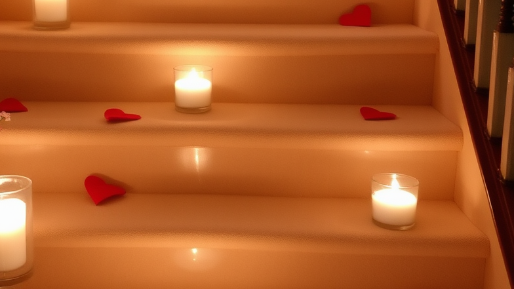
1. Less than 4 m from the camera: is that where the spot at x=109, y=263 is? (Y/N)
Y
2. camera-to-spot at x=63, y=80 minus camera-to-spot at x=410, y=241, in metres? A rough figure will do.
0.4
3. Camera distance of the glass candle holder at pixel x=3, y=248, in metres? A rough figure will do.
1.6
4. Roughly how far is the glass candle holder at pixel x=3, y=248 from the spot at x=63, y=80 in the actual scene, in metres? A rough figure will do.
0.5
5. How much is the distance from the white candle at pixel x=4, y=234 to the spot at x=109, y=263, in metres? A rough figure will do.
0.2
6. Estimate depth: the white candle at pixel x=4, y=234. Answer in metres. A rough figure will do.
1.6
7. I want to know how far the spot at x=87, y=242 is from the camera. Answer in metres. A rough figure will do.
1.8
8. How far are the spot at x=87, y=242 and the spot at x=410, y=241 from each other, in metres? A rough figure will do.
0.5
